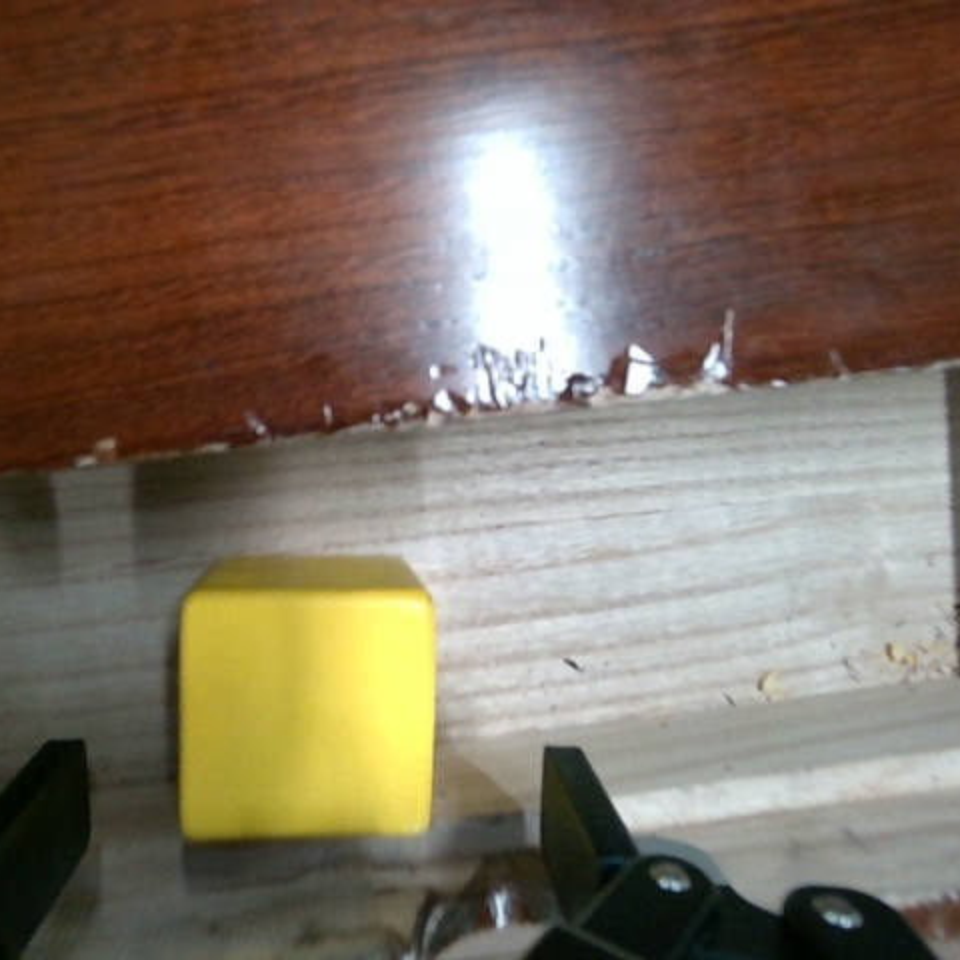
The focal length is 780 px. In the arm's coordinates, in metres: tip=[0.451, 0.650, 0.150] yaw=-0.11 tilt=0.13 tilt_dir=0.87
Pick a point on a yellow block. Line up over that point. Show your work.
Yellow block: pixel (311, 697)
Where the gripper would land: (322, 764)
Offset right in the image: about -0.002 m
Offset up in the image: about 0.020 m
Image right, in the arm's axes = (cos(yaw), sin(yaw)) = (cos(-0.11), sin(-0.11)) = (0.994, -0.110)
Image up, in the arm's axes = (-sin(yaw), cos(yaw)) = (0.110, 0.994)
Move = offset right * image right + offset up * image up = -0.002 * (0.994, -0.110) + 0.020 * (0.110, 0.994) = (0.000, 0.020) m
Goal = tip + move = (0.451, 0.650) + (0.000, 0.020) = (0.451, 0.670) m
Distance to move = sqrt(0.000^2 + 0.020^2) = 0.02000 m
Lined up to begin with (within 0.02 m)? 0.02000 >= 0.02, so no
